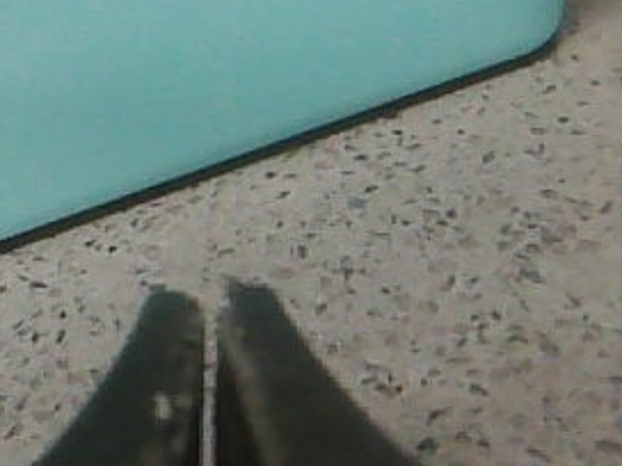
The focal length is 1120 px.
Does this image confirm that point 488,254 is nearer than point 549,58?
Yes

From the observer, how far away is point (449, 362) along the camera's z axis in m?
0.171

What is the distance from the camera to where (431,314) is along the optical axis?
0.584ft

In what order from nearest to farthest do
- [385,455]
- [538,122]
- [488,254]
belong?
[385,455] < [488,254] < [538,122]

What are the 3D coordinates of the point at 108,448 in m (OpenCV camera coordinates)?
(-0.014, 0.015, 0.081)

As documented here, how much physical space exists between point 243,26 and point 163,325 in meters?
0.091

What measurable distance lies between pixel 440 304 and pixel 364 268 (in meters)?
0.014

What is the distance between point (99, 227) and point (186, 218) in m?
0.016

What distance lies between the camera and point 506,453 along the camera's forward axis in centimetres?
16.0

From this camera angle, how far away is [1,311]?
0.189 meters

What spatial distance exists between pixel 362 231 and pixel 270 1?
4.2 cm

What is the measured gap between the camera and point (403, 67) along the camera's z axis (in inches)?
8.03

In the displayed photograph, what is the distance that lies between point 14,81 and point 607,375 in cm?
9.8

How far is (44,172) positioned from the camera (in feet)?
0.616

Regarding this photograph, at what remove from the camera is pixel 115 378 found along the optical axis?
0.303 ft

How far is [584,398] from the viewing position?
16.5 cm

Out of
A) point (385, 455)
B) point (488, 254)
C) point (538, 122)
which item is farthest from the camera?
point (538, 122)

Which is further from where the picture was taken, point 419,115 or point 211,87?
point 419,115

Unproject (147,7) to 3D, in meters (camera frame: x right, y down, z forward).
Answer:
(-0.026, -0.035, 0.174)

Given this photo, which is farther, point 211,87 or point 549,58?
point 549,58

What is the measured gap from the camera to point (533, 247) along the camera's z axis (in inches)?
7.28

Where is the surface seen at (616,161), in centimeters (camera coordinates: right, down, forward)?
(5.1, -1.3, 19.7)
